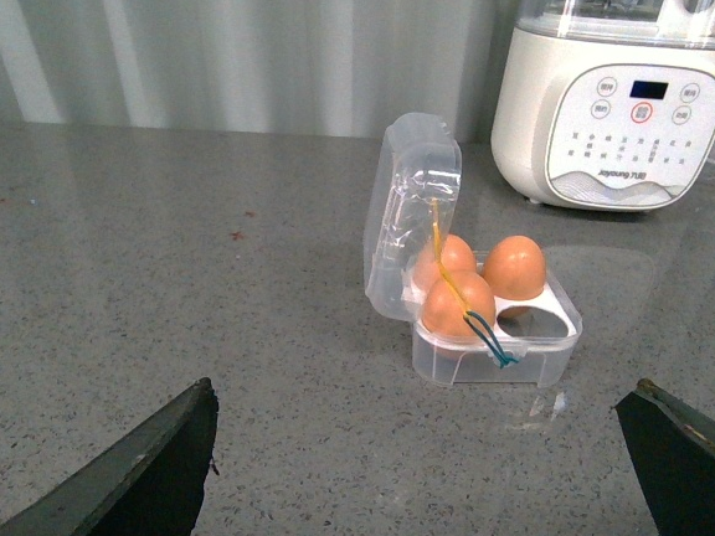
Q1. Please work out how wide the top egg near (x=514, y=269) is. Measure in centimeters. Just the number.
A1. 3.9

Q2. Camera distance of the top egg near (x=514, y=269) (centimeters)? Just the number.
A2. 31.1

